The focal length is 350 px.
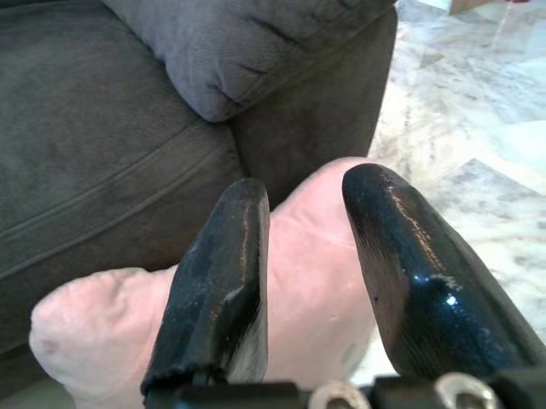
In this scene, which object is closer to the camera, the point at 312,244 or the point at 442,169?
the point at 312,244

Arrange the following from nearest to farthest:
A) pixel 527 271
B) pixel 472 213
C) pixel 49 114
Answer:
pixel 49 114
pixel 527 271
pixel 472 213

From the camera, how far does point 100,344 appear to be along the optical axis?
31.5cm

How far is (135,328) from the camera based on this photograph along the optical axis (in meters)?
0.32

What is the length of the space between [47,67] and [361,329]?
1.590 feet

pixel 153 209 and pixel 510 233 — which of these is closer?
pixel 153 209

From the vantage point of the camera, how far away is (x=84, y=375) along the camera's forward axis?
32.0 cm

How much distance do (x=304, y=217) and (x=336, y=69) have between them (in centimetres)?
16.5

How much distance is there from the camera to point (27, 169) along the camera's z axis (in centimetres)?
31.7

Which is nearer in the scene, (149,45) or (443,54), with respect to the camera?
(149,45)

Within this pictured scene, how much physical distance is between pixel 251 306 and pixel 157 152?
306 mm

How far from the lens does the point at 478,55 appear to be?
1221mm

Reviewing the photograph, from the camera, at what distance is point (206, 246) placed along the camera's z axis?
0.216 feet

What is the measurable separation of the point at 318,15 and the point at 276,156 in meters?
0.17

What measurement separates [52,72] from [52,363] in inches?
11.73

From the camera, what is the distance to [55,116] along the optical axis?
1.111 ft

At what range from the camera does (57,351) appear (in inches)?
12.37

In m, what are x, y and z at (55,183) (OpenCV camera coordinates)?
(-0.200, -0.011, 0.319)

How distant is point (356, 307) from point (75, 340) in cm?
29.8

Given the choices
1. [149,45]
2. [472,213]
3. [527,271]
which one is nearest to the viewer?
[149,45]

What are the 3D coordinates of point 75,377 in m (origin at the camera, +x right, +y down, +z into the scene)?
(-0.184, 0.171, 0.322)

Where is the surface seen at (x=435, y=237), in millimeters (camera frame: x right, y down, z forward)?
(30, 7, 62)

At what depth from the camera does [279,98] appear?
37.1 centimetres
